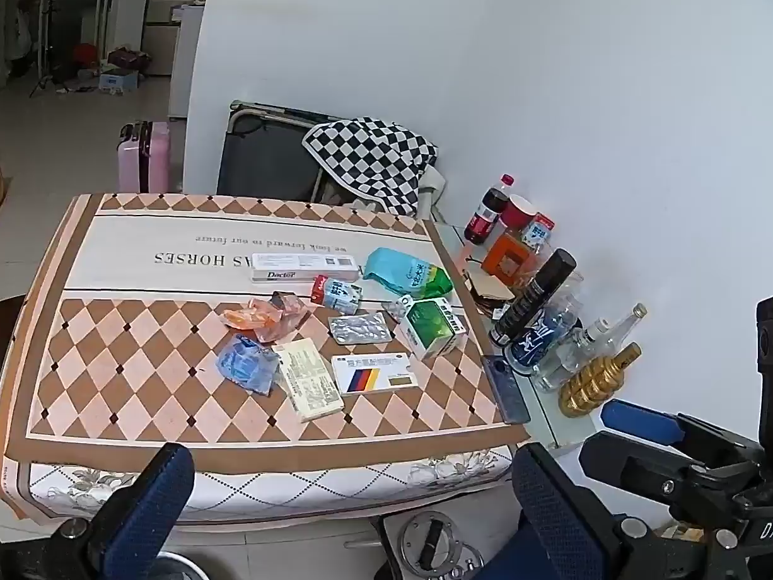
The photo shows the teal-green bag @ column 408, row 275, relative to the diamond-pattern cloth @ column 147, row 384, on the right.
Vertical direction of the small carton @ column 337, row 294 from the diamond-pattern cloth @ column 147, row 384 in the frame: up
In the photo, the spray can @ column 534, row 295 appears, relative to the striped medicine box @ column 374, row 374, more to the right.
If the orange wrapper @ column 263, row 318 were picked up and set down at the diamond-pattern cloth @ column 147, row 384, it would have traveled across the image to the left.
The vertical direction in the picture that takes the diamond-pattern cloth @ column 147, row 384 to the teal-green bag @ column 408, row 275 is up.
